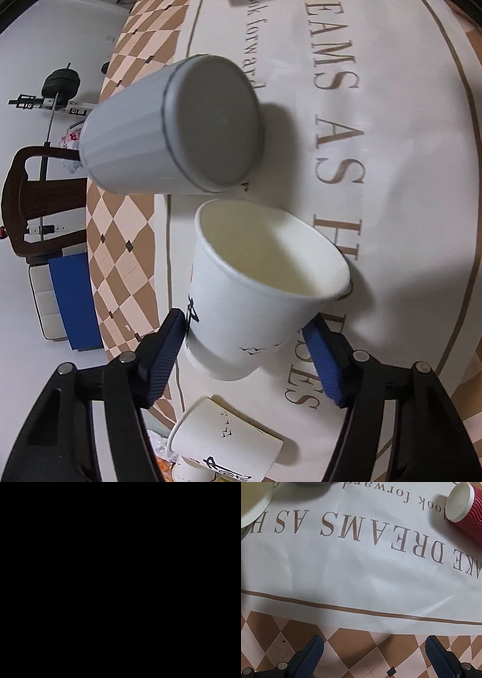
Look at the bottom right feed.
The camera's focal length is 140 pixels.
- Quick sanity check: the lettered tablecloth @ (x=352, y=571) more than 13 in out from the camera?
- no
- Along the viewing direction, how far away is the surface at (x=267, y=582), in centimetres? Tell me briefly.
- Relative to the camera, the surface at (x=267, y=582) sits at a depth of 14 cm.
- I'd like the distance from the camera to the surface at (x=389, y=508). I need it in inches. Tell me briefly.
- The range from the camera to the surface at (x=389, y=508) is 6 in.
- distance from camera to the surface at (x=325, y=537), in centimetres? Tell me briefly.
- The surface at (x=325, y=537) lies at roughly 14 cm from the camera.
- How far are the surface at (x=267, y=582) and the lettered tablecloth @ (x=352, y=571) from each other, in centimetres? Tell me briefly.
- The distance from the surface at (x=267, y=582) to the lettered tablecloth @ (x=352, y=571) is 10 cm.
